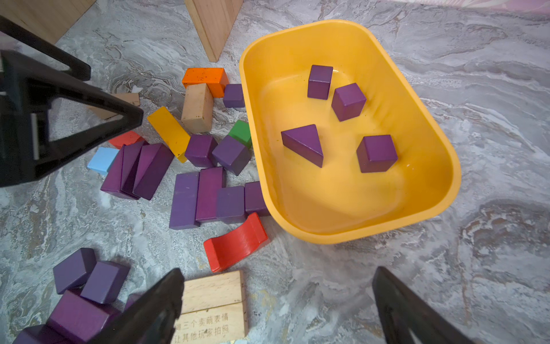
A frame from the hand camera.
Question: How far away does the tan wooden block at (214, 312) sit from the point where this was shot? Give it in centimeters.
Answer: 17.4

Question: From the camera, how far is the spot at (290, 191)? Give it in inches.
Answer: 8.9

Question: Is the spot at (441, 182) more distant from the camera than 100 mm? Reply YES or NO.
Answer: YES

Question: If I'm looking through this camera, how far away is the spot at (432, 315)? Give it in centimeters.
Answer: 6.5

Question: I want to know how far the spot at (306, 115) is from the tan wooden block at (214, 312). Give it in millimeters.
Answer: 233

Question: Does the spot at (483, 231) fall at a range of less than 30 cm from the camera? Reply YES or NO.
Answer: YES

